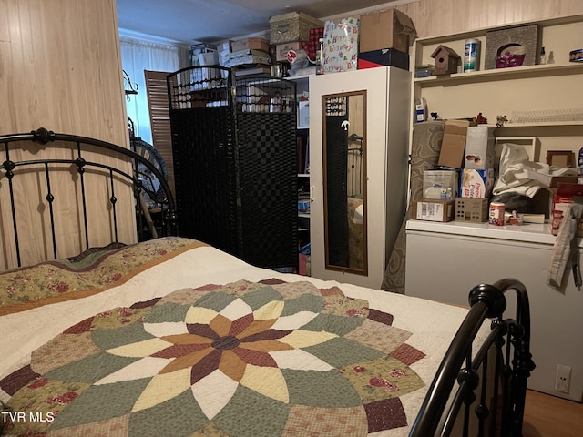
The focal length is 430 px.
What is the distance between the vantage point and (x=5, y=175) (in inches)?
74.6

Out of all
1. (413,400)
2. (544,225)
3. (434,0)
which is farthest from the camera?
(434,0)

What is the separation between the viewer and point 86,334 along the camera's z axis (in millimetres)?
1469

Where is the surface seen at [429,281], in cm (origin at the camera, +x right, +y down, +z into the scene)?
(82, 37, 252)

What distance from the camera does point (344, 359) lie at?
1.26m

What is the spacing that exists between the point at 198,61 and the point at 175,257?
2.84 metres

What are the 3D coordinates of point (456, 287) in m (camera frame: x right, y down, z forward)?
(0.94, 0.39, 2.42)

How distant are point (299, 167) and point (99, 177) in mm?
1842

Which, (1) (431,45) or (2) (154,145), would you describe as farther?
(2) (154,145)

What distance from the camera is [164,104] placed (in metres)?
4.14

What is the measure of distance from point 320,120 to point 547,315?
1.95 metres

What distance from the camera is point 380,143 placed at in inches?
116

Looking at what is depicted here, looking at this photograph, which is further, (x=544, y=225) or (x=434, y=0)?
(x=434, y=0)

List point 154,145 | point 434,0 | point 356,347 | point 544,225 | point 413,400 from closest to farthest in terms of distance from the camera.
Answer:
point 413,400 → point 356,347 → point 544,225 → point 434,0 → point 154,145

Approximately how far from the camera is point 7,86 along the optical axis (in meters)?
1.86

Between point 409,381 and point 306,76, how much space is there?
276 cm

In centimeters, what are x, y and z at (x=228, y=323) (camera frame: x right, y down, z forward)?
(-23, 38, 153)

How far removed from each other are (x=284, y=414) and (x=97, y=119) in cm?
182

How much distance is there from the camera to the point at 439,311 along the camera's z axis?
5.16 feet

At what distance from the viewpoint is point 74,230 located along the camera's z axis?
2160mm

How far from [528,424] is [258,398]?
1.60m

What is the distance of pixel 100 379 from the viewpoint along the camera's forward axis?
119 centimetres
